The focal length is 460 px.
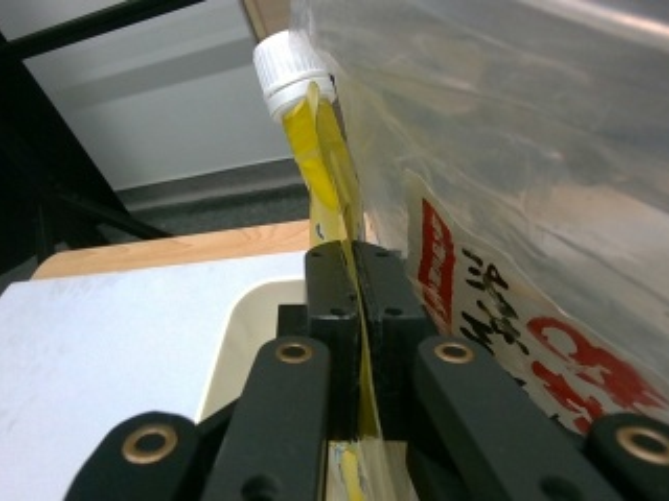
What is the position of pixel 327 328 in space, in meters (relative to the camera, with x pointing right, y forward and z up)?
(-0.001, 0.080, -0.014)

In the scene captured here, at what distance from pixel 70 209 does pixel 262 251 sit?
119.6cm

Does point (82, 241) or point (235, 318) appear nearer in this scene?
point (235, 318)

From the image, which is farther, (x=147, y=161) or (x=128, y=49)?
(x=147, y=161)

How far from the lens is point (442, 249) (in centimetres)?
11.8

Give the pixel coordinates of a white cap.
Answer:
[283, 69]

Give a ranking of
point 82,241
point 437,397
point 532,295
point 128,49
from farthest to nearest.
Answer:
1. point 82,241
2. point 128,49
3. point 532,295
4. point 437,397

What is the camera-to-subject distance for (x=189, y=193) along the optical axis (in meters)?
1.646

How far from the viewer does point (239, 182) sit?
160.1 centimetres

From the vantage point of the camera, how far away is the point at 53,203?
52.07 inches

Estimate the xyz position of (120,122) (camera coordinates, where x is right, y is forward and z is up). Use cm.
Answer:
(-70.5, 144.5, 42.3)

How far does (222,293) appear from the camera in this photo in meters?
0.386

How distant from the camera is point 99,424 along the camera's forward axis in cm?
32.5

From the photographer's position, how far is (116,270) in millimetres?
474

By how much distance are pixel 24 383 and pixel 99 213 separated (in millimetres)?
1121

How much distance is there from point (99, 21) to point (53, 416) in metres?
0.893

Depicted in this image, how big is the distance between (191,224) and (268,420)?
1599mm

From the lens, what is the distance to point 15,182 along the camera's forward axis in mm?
1253
